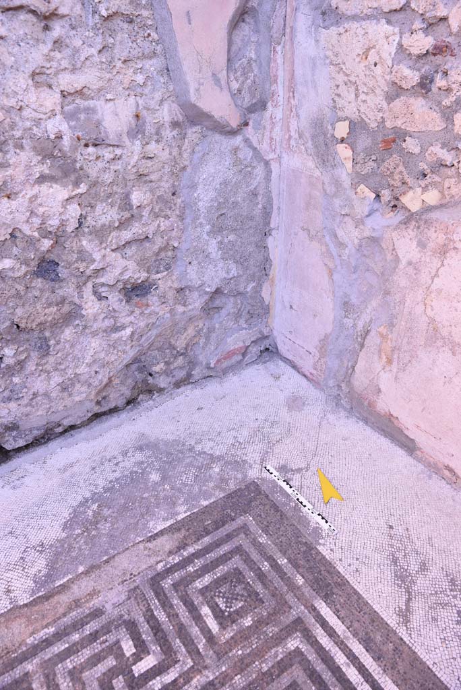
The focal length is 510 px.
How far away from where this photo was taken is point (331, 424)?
169 centimetres

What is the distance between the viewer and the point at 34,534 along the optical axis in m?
1.38

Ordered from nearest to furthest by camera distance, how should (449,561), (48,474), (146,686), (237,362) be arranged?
(146,686), (449,561), (48,474), (237,362)

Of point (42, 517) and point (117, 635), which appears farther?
point (42, 517)

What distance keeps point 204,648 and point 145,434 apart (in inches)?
26.6

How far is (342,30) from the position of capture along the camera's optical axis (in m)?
1.29

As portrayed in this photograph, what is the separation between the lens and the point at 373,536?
1.37 m

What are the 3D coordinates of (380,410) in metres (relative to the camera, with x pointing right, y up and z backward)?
(0.48, -0.21, -1.64)

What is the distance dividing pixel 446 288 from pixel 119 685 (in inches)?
47.5

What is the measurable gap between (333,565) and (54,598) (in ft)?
2.29

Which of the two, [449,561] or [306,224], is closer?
[449,561]

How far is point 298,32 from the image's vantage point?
4.60 feet

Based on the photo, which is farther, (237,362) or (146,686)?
(237,362)

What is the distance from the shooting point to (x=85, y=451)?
1.62m

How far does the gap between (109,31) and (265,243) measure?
789 mm

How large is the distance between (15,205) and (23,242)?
97mm

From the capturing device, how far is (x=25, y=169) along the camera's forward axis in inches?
48.3

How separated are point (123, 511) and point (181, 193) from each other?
36.3 inches

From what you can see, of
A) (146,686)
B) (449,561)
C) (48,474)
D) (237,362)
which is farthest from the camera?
(237,362)

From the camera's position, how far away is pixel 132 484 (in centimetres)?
150

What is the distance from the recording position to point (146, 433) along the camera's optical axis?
167cm

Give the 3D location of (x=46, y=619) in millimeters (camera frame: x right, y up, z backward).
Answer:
(-436, -652, -1218)

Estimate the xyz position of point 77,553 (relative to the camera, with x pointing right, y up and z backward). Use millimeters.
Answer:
(-398, -544, -1337)
